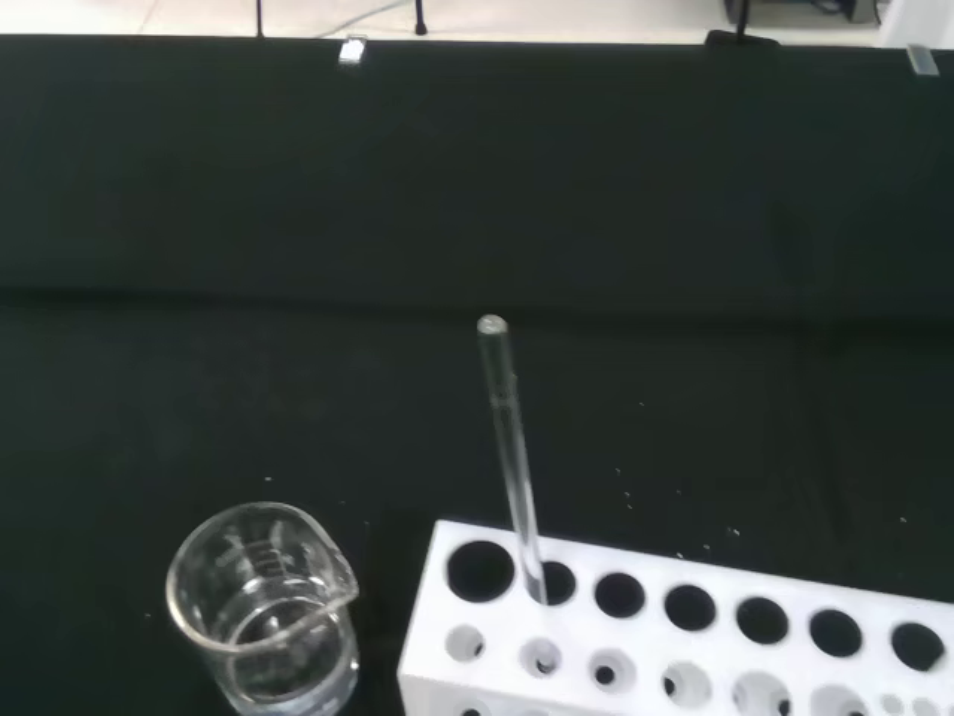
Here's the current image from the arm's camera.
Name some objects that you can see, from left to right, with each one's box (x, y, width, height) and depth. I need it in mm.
clear glass beaker: [165, 503, 193, 213]; 437 mm
white test tube rack: [398, 521, 556, 195]; 365 mm
glass stirring rod: [477, 315, 70, 291]; 257 mm

